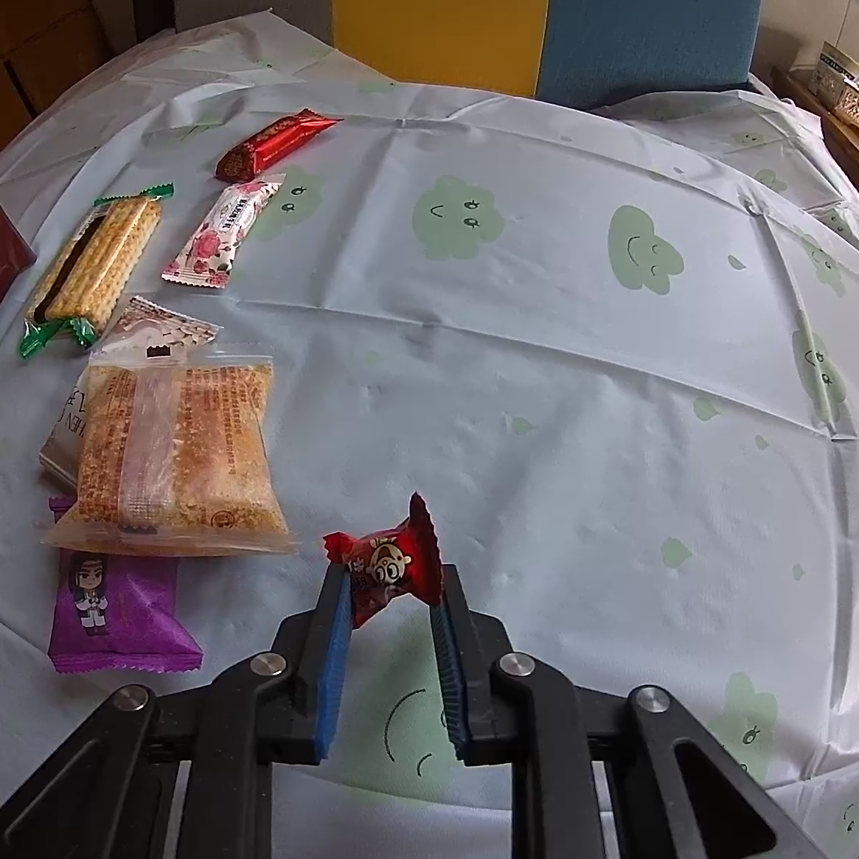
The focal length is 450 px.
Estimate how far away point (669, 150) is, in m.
0.225
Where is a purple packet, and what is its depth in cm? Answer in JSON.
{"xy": [115, 602], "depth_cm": 10.9}
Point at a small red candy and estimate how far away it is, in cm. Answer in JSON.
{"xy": [394, 562], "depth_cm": 10.6}
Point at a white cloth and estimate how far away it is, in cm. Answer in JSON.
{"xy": [644, 478], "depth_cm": 14.7}
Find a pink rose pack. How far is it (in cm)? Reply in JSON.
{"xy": [206, 259], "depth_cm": 18.2}
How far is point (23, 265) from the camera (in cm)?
20.3
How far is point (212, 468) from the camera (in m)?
0.120
